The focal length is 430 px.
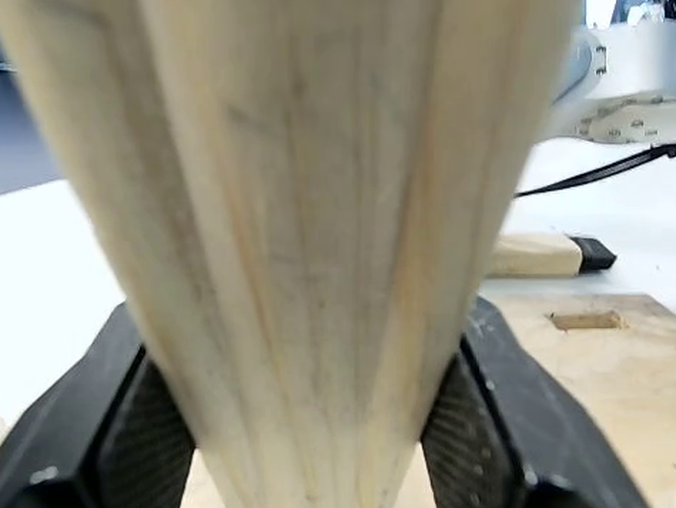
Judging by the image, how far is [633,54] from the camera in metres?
0.253

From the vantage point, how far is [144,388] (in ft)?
0.221

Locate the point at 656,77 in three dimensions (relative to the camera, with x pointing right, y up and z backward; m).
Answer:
(0.179, 0.099, -0.254)

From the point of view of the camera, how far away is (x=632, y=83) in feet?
0.834

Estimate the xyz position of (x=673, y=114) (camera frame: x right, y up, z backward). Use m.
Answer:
(0.202, 0.083, -0.271)

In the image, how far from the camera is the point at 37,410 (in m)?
0.066

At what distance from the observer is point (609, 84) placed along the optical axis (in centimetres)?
25.5

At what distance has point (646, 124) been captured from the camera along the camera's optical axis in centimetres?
27.6

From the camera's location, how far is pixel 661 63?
253 millimetres

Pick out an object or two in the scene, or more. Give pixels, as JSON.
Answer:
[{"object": "leaning leg", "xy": [291, 183]}]

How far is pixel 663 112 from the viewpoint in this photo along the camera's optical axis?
269 mm
